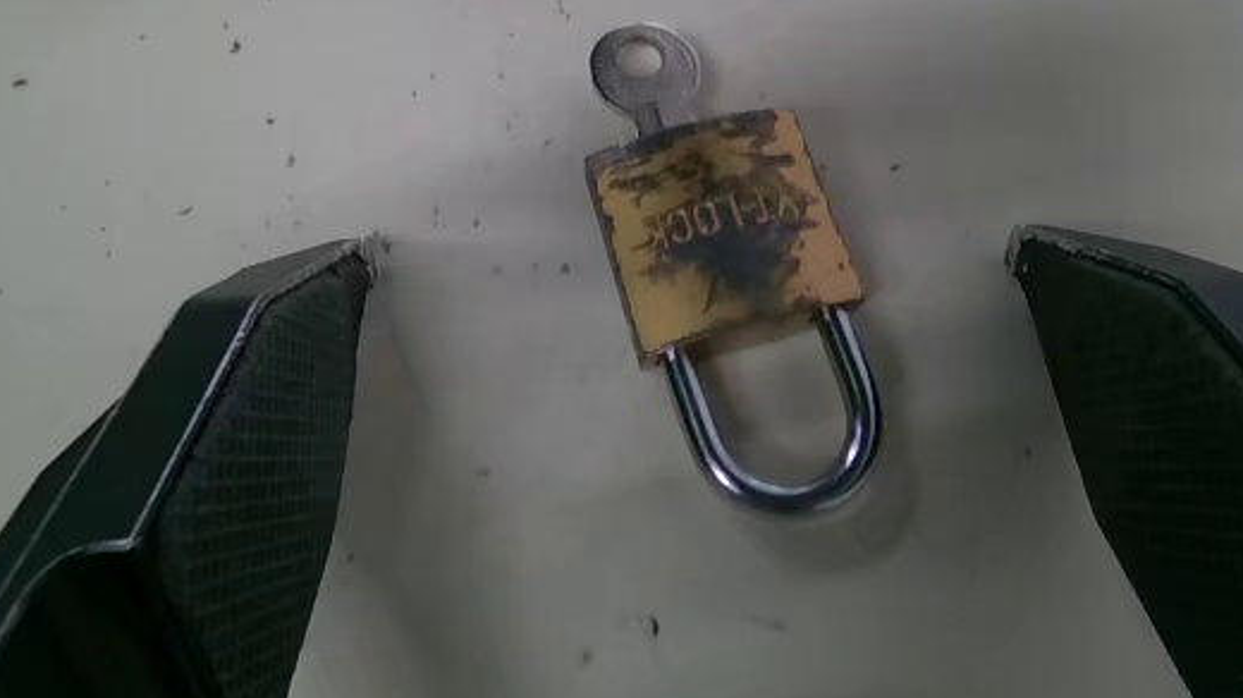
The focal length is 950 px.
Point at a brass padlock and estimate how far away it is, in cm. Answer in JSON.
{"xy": [720, 230], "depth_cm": 9.5}
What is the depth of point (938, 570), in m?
0.091
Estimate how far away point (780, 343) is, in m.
0.100
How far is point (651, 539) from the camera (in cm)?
9.5
